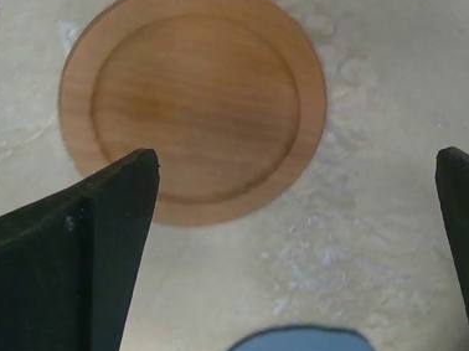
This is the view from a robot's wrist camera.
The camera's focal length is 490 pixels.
Centering the tool tip on the round mid-brown wooden coaster seen at (x=192, y=103) calls for a sideways translation of 3.5 centimetres left.
The remaining forward travel before the fingers are even with the round mid-brown wooden coaster seen at (x=192, y=103) is 2.4 centimetres.
